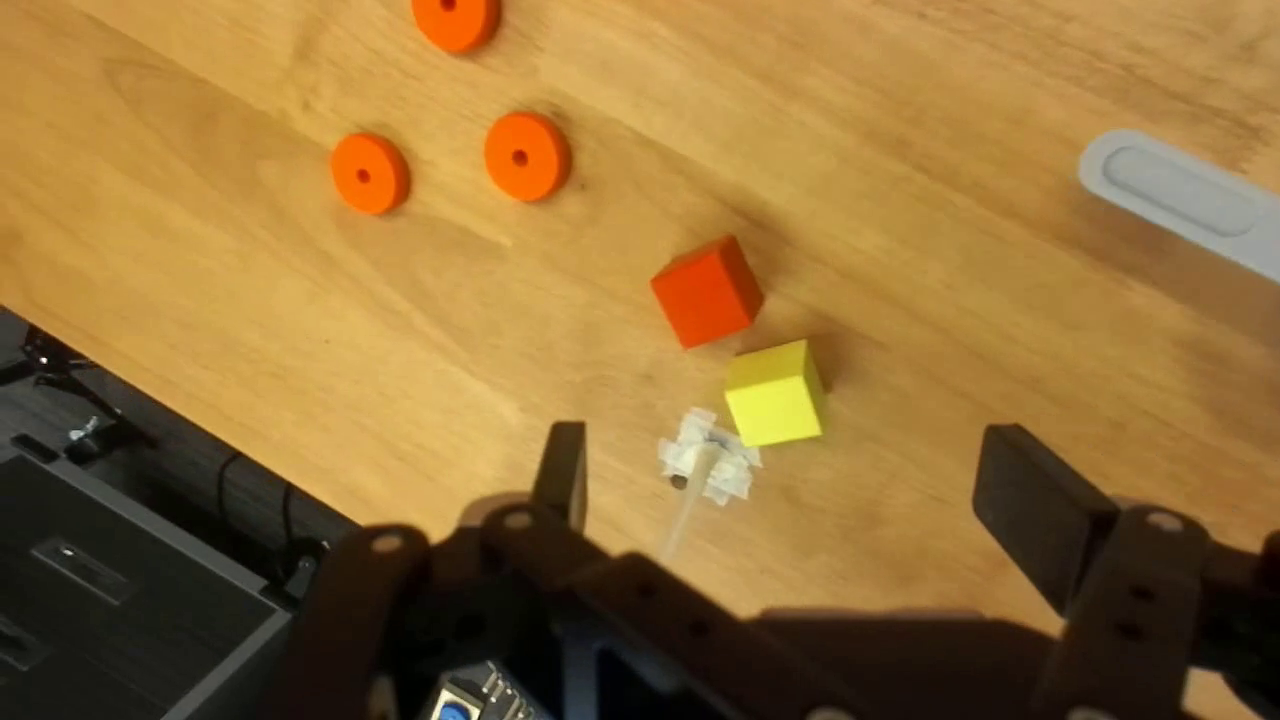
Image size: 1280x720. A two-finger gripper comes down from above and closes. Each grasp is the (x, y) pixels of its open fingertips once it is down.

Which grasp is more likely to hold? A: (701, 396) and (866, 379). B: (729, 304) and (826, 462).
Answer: A

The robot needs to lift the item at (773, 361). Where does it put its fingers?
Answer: [[720, 399], [844, 370]]

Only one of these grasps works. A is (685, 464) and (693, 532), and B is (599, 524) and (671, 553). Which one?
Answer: A

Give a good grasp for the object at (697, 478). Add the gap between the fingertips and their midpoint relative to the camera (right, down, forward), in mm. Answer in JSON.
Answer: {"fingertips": [[662, 492], [720, 494]], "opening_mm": 27, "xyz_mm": [21, 58, 327]}

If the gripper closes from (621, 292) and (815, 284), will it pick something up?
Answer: Yes

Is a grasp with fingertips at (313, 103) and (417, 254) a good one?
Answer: Yes

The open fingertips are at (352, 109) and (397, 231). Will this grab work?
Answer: Yes

